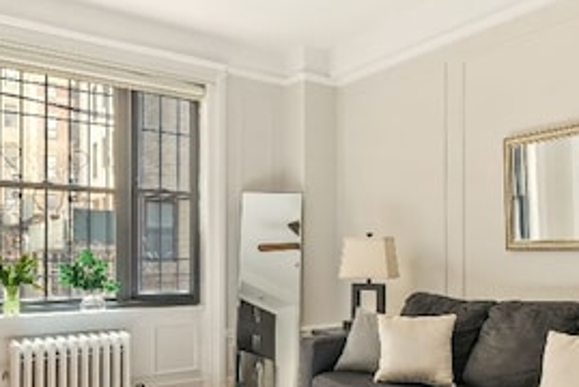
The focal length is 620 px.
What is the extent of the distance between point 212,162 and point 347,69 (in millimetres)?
1357

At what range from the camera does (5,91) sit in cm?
497

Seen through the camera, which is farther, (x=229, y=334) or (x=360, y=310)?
(x=229, y=334)

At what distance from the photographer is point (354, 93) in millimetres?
5317

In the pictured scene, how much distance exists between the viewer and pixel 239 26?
510 centimetres

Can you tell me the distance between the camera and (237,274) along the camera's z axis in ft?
17.2

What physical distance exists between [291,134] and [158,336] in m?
2.01

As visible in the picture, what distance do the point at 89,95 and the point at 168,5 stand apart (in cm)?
99

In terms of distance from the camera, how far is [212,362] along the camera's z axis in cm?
518

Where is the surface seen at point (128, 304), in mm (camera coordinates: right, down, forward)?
(-1206, 883, 5124)

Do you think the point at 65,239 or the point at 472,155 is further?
the point at 65,239

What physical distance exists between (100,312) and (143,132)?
146cm

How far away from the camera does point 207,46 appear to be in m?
5.38

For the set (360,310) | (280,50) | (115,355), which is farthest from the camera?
(280,50)

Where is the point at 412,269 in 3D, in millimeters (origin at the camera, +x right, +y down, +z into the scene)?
(927, 573, 4514)

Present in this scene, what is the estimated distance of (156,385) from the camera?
5.01 metres

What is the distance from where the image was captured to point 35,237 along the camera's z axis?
4.98 m

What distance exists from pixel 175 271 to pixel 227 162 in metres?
1.00

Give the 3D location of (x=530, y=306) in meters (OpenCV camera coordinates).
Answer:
(1.29, 0.60, 3.10)

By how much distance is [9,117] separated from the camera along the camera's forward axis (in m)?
4.98

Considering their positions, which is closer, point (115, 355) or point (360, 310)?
point (360, 310)

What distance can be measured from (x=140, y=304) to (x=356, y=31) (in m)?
2.75

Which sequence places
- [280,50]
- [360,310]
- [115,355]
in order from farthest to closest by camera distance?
[280,50] > [115,355] > [360,310]
